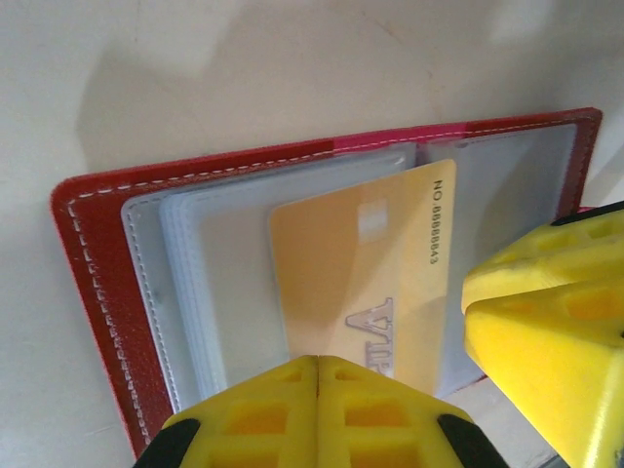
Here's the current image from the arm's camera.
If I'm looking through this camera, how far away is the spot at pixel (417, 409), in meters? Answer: 0.065 m
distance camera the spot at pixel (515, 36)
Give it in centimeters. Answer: 11.0 cm
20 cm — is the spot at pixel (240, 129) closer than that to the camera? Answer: Yes
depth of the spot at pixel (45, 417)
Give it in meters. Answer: 0.085 m
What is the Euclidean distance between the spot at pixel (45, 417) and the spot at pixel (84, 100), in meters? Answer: 0.070 m
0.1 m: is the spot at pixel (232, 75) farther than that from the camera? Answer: No
